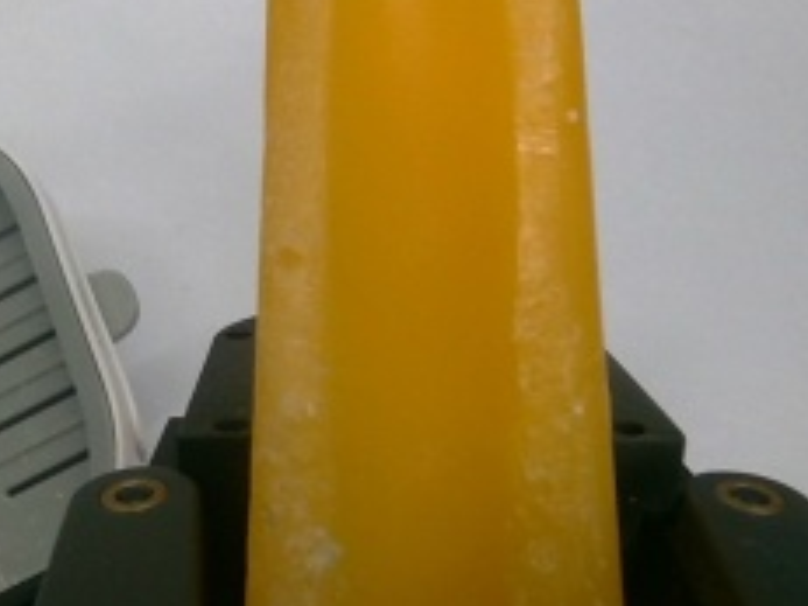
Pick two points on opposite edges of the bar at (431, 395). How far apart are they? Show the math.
Real span: about 3.4 cm
Opposite edges: (257, 395), (606, 395)
Span in pixels = 606 - 257 = 349 px
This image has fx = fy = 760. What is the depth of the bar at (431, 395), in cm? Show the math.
Depth = focal length * real span / span in pixels = 760 * 3.4 / 349 = 7.4 cm
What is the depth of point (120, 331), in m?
0.187
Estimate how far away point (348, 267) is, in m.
0.076
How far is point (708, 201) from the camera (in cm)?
26.0
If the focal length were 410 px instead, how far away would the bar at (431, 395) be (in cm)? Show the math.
Depth = focal length * real span / span in pixels = 410 * 3.4 / 349 = 4.0 cm
